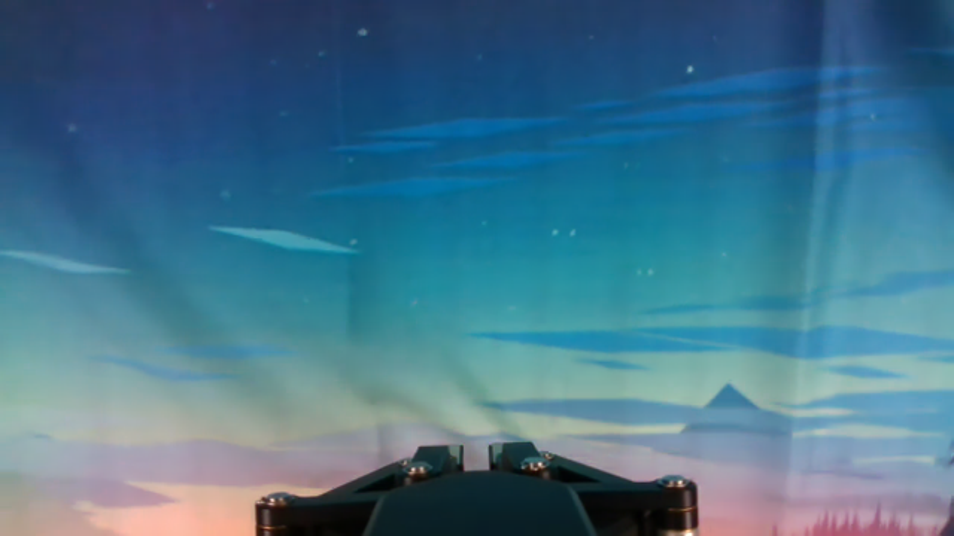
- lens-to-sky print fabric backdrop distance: 11.8 inches
